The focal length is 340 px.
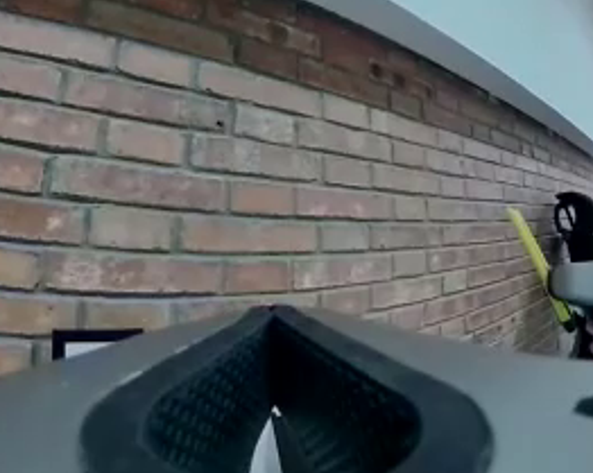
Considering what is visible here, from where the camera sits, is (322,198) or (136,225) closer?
(136,225)

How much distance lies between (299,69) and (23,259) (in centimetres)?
51.0

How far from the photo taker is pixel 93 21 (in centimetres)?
35.0

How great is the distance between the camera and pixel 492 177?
0.947 m

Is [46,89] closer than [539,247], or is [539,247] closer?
[46,89]

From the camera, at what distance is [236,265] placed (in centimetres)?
50.7

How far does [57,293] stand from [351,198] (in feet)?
1.598

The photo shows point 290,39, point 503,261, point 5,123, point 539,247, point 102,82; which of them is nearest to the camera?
point 5,123

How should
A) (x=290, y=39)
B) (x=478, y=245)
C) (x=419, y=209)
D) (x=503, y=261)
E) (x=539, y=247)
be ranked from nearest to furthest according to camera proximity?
1. (x=290, y=39)
2. (x=419, y=209)
3. (x=478, y=245)
4. (x=503, y=261)
5. (x=539, y=247)

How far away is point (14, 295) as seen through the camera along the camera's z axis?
1.135ft

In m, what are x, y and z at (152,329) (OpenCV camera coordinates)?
(-0.185, 0.130, 0.444)

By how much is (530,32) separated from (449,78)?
17.65 inches

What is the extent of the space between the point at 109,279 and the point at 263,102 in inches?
13.57

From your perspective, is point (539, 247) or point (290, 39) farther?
point (539, 247)

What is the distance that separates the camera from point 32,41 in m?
0.312

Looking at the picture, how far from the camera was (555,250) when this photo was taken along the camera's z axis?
1298 mm

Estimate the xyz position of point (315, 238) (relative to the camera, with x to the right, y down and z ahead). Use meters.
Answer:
(0.032, 0.004, 0.586)

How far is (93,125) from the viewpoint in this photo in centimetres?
37.6

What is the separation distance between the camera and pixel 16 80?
0.312 meters

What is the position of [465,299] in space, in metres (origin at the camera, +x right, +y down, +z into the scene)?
(0.424, 0.175, 0.865)

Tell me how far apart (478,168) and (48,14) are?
1.030m

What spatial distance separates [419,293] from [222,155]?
52.4cm

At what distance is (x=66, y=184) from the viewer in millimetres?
367
